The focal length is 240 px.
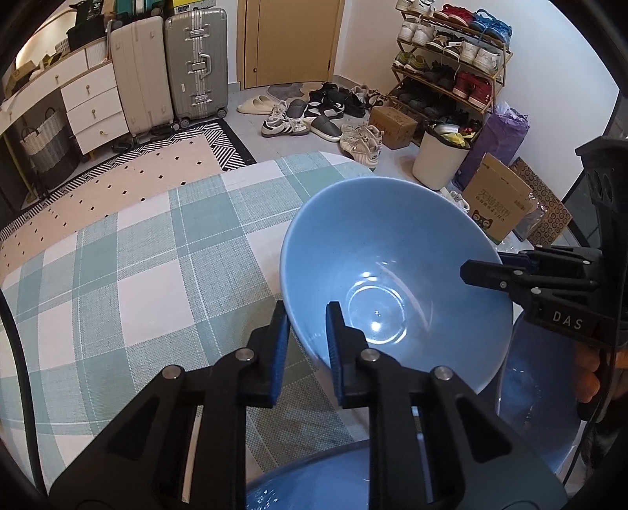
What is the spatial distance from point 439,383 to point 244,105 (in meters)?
2.068

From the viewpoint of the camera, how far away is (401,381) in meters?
0.064

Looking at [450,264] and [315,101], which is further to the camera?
[315,101]

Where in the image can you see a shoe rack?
[451,59]

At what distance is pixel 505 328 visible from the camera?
0.141 metres

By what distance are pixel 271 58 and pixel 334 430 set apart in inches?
99.47

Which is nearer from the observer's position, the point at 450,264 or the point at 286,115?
the point at 450,264

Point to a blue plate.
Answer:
(314, 487)

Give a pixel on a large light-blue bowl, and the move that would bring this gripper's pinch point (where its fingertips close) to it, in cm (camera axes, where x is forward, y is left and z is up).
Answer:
(393, 275), offset (11.4, -9.1, 0.4)

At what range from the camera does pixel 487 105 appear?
100.5cm

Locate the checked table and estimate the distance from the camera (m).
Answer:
[157,251], 0.265 m

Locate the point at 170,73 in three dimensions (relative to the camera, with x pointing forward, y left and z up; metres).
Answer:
(1.129, 0.940, 1.189)

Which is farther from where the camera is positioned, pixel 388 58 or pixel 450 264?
pixel 388 58

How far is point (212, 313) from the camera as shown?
0.232 meters

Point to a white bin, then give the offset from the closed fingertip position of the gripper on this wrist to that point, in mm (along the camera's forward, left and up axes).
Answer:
(440,157), offset (1050, -767, 550)

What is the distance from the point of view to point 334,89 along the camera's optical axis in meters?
1.735

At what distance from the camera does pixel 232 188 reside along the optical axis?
343 millimetres

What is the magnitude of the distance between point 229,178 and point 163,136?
159.9cm

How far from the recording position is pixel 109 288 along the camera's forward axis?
0.224m

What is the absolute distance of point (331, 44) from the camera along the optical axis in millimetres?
1838

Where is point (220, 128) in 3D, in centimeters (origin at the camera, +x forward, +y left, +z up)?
(151.6, 63.3, 84.9)

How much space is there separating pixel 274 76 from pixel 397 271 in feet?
7.994
